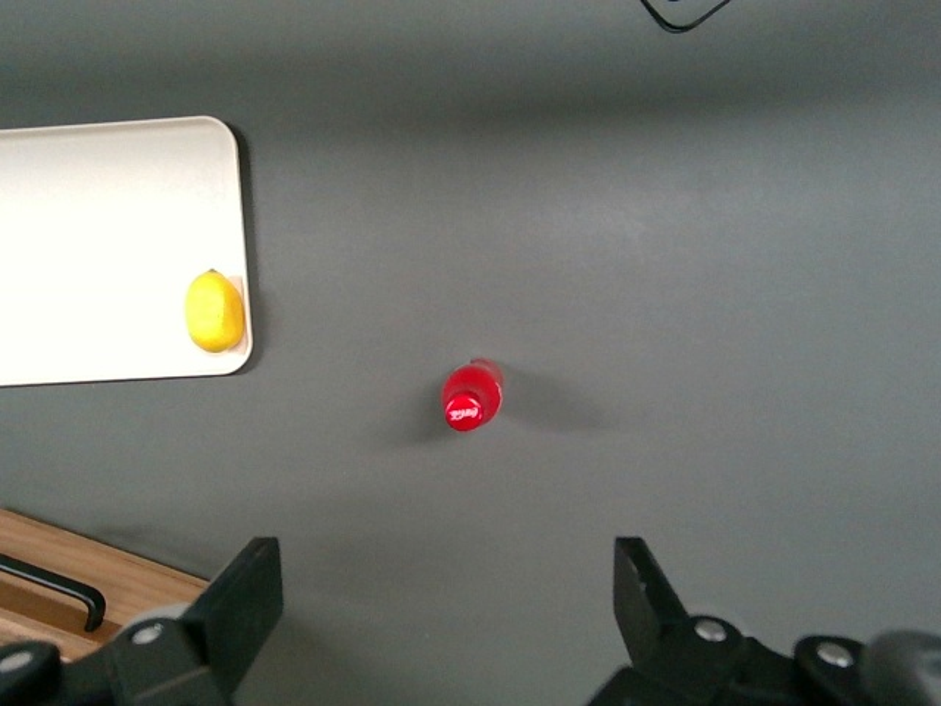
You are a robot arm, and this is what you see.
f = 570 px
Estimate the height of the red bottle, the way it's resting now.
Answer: I'd say 18.2cm.
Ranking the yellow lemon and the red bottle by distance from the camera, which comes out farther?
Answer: The yellow lemon is further away.
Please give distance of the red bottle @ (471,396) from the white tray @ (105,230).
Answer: It's about 46.0cm.
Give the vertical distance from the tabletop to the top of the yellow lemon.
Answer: It reaches 4.6cm.
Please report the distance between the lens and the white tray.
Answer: Approximately 60.2cm.
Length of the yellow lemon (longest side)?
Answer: It measures roughly 8.2cm.
